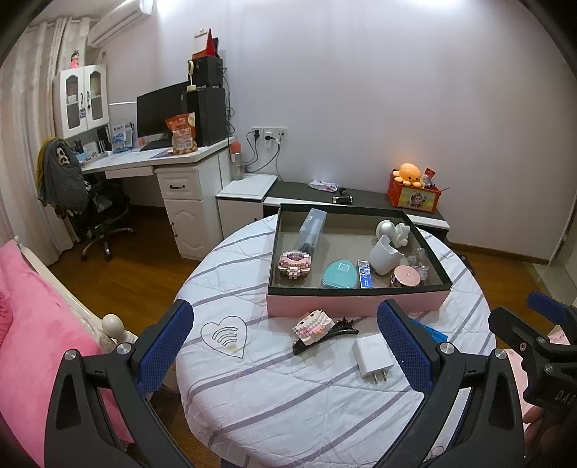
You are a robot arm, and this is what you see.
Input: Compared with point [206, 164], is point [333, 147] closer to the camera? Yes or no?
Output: no
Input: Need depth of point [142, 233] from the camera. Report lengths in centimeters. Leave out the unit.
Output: 171.0
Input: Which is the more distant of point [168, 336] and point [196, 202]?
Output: point [196, 202]
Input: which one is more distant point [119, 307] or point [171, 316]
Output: point [119, 307]
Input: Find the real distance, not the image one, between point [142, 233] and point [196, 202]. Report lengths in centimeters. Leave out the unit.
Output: 95.0
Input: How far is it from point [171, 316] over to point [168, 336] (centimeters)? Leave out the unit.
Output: 1.0
